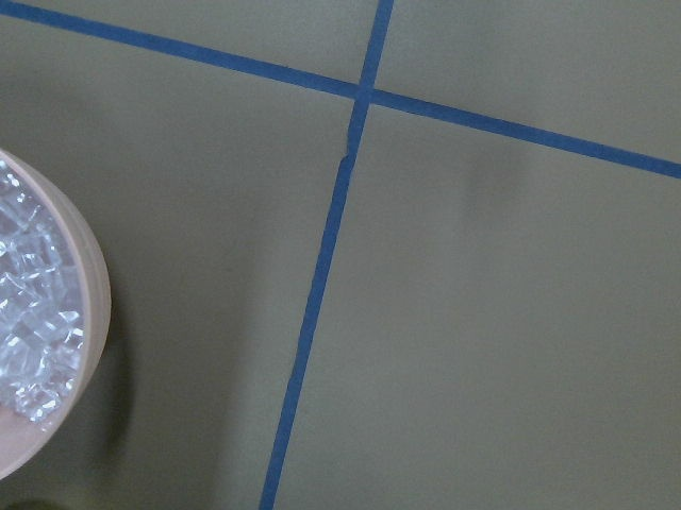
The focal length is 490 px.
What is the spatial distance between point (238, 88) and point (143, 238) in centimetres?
12.2

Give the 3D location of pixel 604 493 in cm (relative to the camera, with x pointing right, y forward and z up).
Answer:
(19.4, 36.2, -17.8)

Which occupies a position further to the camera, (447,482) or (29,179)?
(447,482)

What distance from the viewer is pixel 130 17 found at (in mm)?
330

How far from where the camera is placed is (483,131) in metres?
0.340

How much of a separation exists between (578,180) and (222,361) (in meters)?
0.281

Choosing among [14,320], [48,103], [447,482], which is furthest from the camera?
[447,482]

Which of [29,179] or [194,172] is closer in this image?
[29,179]

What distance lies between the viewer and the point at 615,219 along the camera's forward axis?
0.346 meters

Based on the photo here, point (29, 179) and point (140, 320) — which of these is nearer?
point (29, 179)

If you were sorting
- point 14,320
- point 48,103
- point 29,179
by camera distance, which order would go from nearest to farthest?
point 29,179
point 14,320
point 48,103

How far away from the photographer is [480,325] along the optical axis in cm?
35.1

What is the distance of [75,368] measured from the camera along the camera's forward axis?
11.38 inches

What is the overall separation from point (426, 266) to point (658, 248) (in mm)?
166

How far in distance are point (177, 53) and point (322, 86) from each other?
0.101 meters

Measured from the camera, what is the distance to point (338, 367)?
351mm

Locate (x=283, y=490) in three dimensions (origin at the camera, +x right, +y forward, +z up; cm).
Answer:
(-4.2, 35.7, -17.2)

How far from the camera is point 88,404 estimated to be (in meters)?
0.349

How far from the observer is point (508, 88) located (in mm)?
338

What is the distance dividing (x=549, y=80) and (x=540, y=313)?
6.42 inches

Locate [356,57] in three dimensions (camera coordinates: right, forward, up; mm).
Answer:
(10, 334, 133)

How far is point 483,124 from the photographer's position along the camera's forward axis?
0.339 m

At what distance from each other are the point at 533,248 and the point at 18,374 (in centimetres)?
33.9
